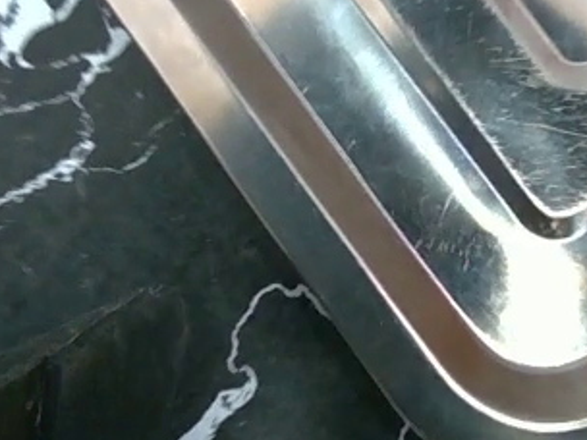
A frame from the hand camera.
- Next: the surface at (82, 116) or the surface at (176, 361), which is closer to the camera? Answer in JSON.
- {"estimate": "surface at (176, 361)"}
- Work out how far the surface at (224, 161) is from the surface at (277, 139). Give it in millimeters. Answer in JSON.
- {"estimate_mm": 11}
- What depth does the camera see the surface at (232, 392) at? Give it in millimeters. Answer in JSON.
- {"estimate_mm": 173}
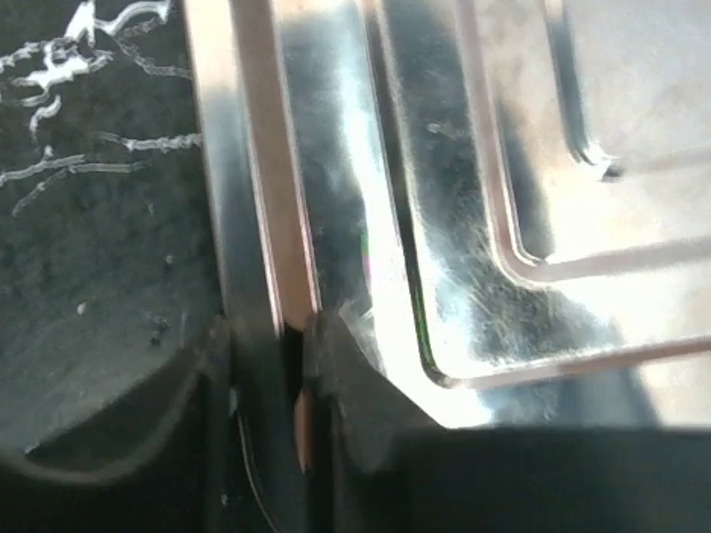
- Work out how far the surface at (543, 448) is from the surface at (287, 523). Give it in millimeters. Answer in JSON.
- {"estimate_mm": 129}
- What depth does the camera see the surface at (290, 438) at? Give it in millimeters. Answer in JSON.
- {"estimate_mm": 148}
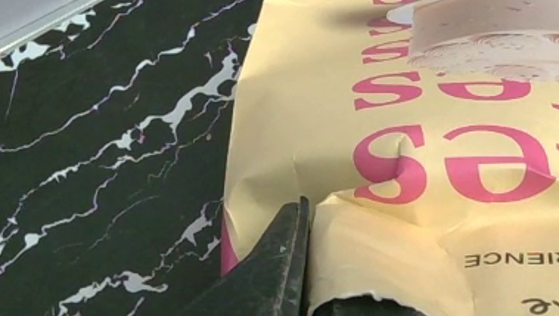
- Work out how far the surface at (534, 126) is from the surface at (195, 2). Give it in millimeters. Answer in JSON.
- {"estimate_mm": 298}
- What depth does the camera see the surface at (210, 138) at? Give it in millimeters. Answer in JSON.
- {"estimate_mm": 352}
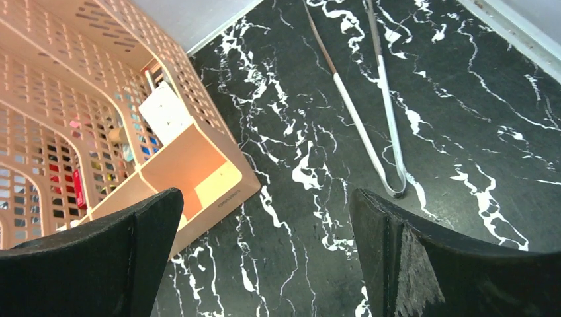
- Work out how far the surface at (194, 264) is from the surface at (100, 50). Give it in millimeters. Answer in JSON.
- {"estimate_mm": 331}
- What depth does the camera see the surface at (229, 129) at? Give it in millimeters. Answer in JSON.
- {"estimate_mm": 385}
